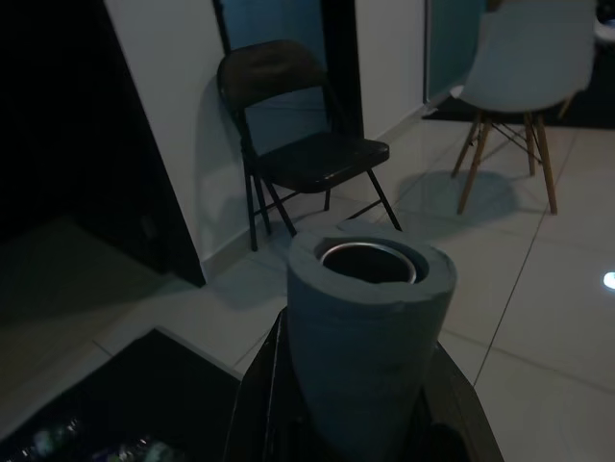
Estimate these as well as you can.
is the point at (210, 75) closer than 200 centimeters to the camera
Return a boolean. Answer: true
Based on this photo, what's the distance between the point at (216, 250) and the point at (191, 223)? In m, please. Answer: 0.157 meters
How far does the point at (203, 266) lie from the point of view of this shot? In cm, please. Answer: 134.5 centimeters
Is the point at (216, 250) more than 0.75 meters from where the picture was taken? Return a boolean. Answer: true
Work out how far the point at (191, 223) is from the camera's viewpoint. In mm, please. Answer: 1271 millimeters
